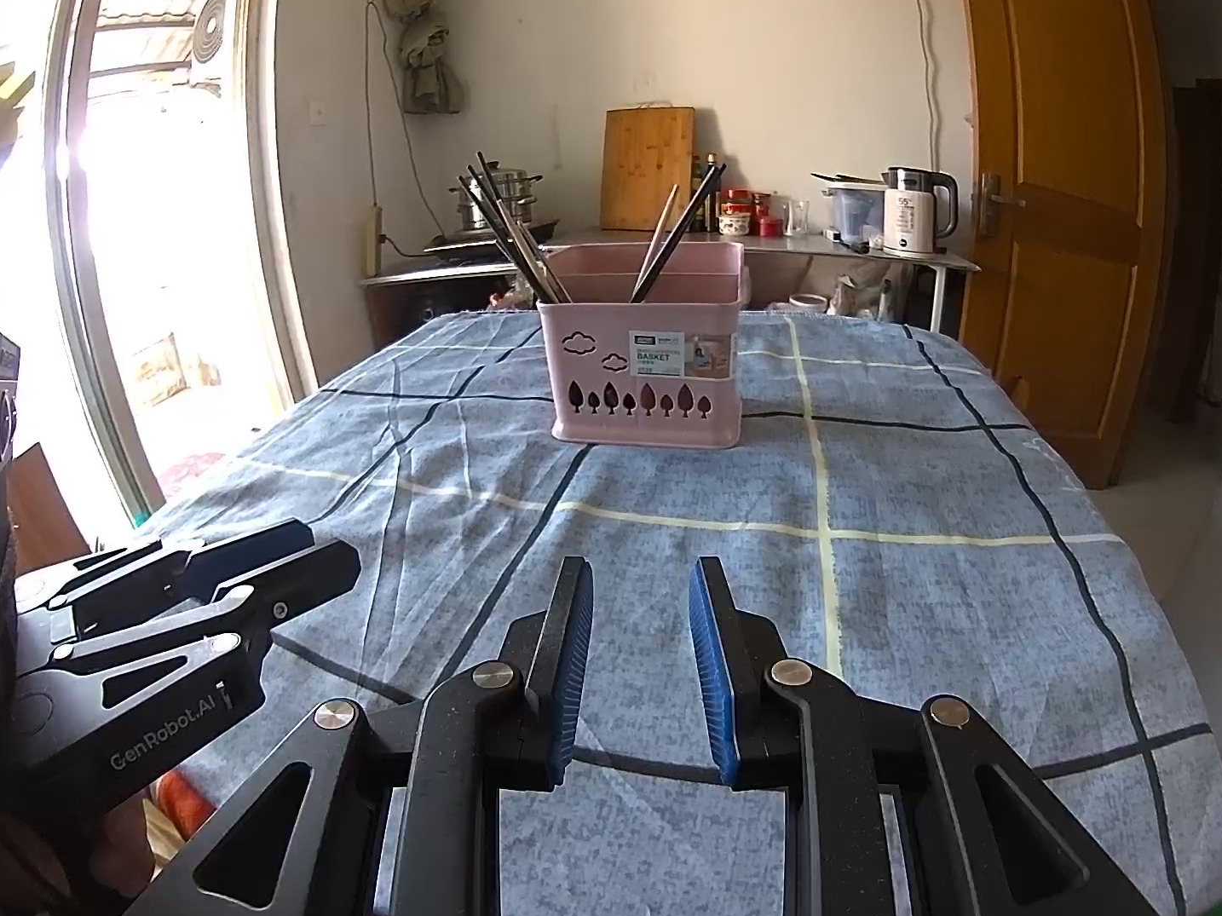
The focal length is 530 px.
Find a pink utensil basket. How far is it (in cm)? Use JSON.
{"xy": [647, 372], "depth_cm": 37.6}
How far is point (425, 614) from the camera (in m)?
0.248
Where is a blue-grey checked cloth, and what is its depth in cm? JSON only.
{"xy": [888, 510], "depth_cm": 29.8}
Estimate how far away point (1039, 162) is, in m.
0.986
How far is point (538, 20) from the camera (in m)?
1.418
